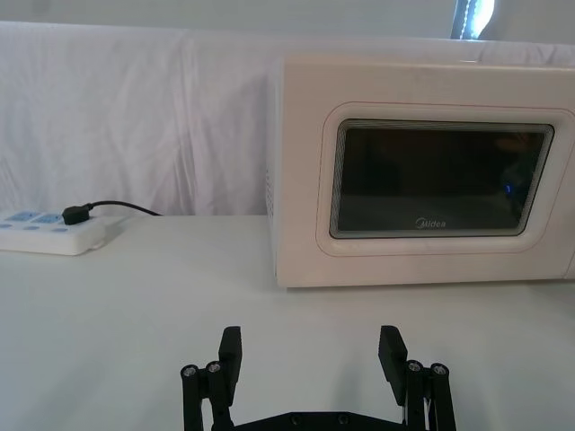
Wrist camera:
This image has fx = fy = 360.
Operator: What depth would a depth sensor at the camera report for the power strip at pixel <50, 235> (cm)? Leave out the unit.
Robot: 47.8
Operator: What depth would a depth sensor at the camera report for the point at <98, 329> (cm)? Leave out the unit.
Robot: 34.8
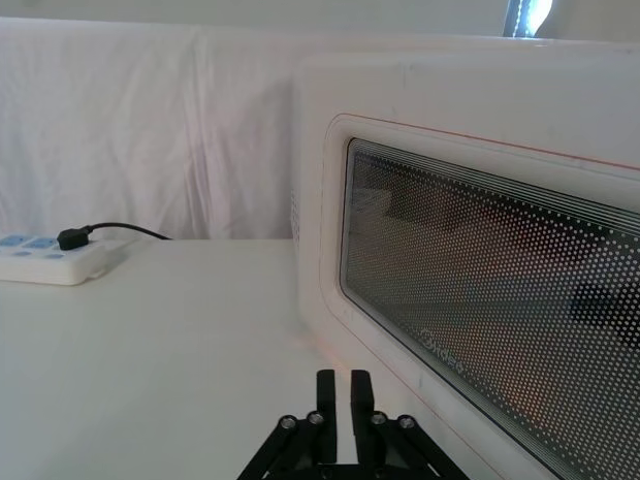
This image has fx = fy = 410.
Operator: What depth would a depth sensor at the camera report for the power strip at pixel <48, 262> (cm)? Leave out the unit.
Robot: 47.9
Operator: What depth would a depth sensor at the camera report for the point at <185, 61> (cm)? Leave out the unit.
Robot: 59.5
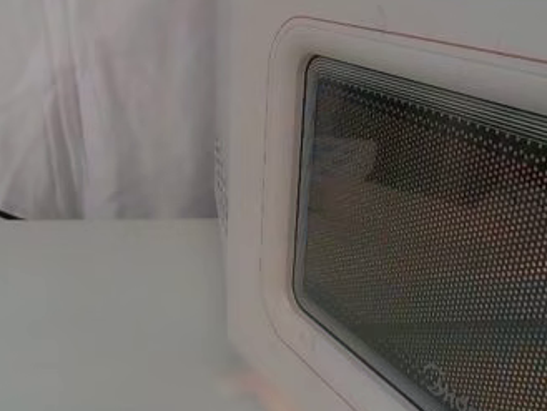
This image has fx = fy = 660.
Operator: What depth would a depth sensor at the camera report for the point at <316, 35> (cm)? Leave out the unit.
Robot: 28.1
Operator: What depth would a depth sensor at the camera report for the point at <301, 247> (cm)? Leave out the unit.
Robot: 32.1
